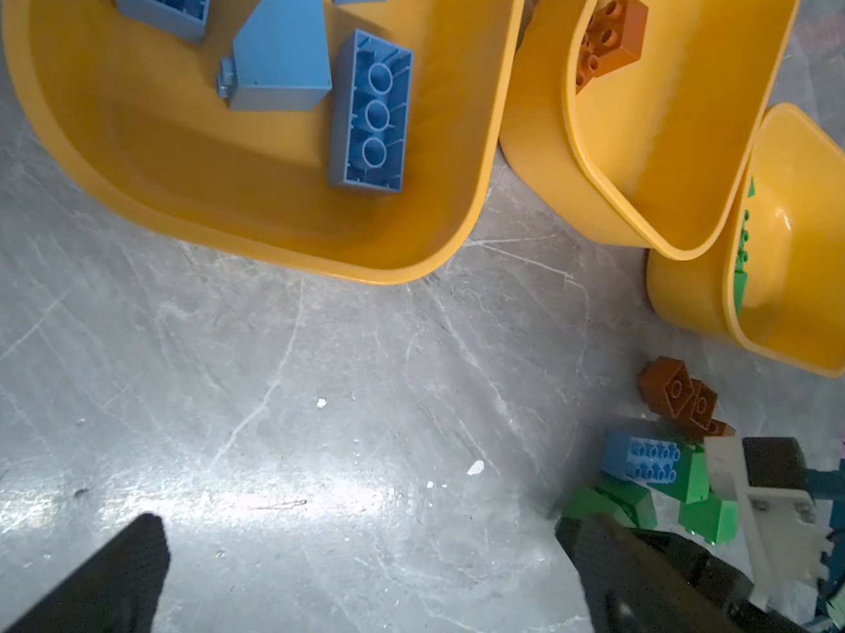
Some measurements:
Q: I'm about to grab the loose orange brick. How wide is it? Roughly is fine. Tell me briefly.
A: roughly 43 millimetres
